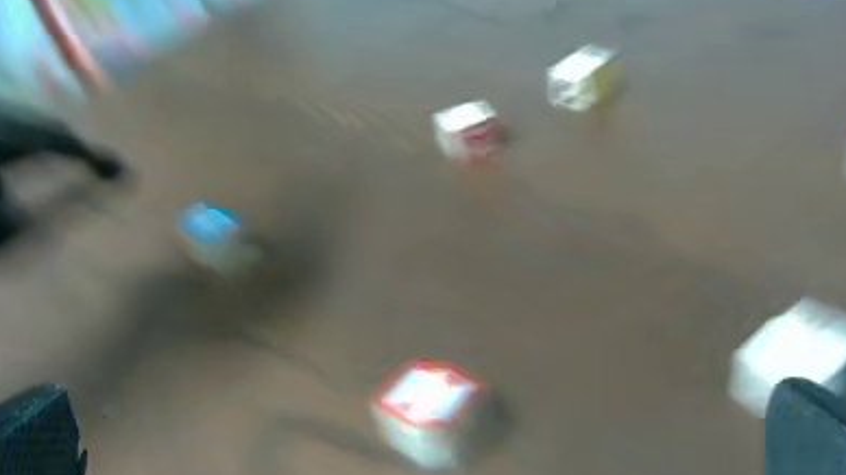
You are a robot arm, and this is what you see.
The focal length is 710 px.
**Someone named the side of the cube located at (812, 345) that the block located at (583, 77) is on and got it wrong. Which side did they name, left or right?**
right

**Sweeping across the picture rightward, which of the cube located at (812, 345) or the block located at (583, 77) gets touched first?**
the block

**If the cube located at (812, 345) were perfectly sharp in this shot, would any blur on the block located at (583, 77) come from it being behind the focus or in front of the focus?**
behind the focus

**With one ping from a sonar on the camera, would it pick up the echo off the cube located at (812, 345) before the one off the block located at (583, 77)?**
yes

